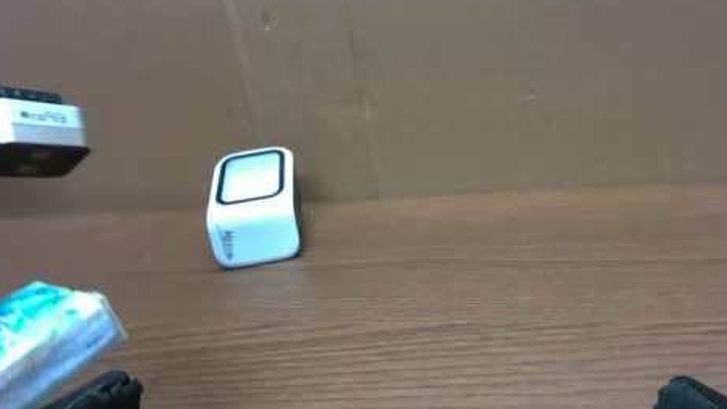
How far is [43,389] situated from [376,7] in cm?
47.1

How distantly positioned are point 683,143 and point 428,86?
0.291 m

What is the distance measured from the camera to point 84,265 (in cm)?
62.5

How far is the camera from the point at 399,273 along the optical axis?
1.595 feet

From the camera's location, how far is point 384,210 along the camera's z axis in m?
0.625

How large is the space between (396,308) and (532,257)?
14.1 cm

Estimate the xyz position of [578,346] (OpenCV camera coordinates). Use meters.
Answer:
(0.154, 0.101, 0.352)

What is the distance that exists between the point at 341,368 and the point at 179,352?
5.73 inches

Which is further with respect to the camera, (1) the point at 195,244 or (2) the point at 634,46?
(1) the point at 195,244

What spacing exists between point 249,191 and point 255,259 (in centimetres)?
7.2

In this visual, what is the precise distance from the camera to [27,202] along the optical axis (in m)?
0.835

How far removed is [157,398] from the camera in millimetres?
387

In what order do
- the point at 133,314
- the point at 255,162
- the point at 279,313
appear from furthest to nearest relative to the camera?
the point at 255,162 > the point at 133,314 > the point at 279,313

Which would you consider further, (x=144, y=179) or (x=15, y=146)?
(x=144, y=179)

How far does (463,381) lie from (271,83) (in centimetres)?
43.4

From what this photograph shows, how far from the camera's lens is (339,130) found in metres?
0.640

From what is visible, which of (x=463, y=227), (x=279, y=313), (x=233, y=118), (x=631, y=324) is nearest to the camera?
(x=631, y=324)

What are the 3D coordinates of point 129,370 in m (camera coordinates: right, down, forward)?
(-0.186, 0.132, 0.426)

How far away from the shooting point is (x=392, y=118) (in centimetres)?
61.5

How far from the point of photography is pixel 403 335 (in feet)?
1.313

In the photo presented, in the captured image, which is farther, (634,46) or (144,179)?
(144,179)

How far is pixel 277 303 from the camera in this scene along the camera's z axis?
0.477 meters

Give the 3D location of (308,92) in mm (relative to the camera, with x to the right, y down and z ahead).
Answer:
(-65, -134, 629)
